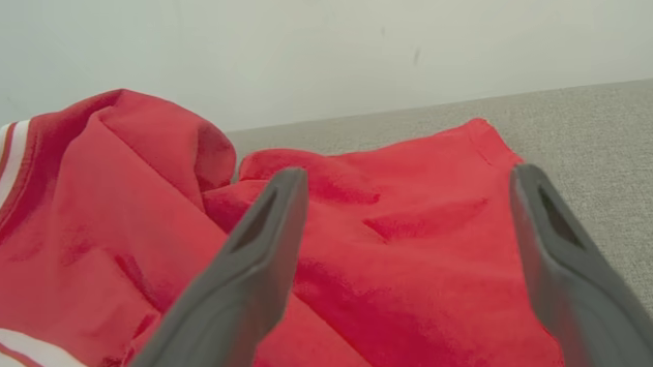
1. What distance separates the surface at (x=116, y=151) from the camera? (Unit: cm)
31.6 cm.
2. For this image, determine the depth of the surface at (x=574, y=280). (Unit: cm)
7.4 cm.
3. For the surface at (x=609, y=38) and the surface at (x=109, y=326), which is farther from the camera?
The surface at (x=609, y=38).
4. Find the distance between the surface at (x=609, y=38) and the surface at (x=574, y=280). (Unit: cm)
55.3 cm.
